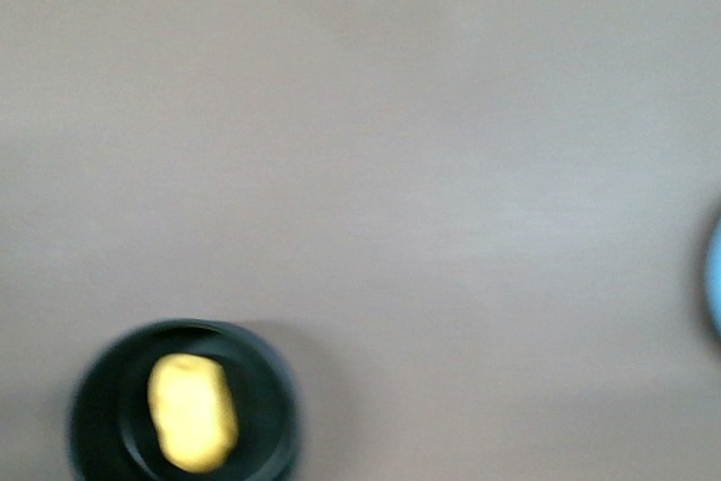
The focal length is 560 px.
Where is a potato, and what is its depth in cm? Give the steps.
Pixel: (190, 413)
Endpoints: (176, 354), (209, 471)
Size in the image = √((209 - 176)² + (471 - 354)²) = 122 px
True size ≈ 9.8 cm
Depth = focal length · true size / size in the image = 560 · 9.8 / 122 = 45.0 cm
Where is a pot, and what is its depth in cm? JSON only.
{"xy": [102, 461], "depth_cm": 41.9}
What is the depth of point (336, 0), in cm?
46.4
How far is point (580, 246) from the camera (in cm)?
47.2
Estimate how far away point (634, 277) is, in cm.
47.3
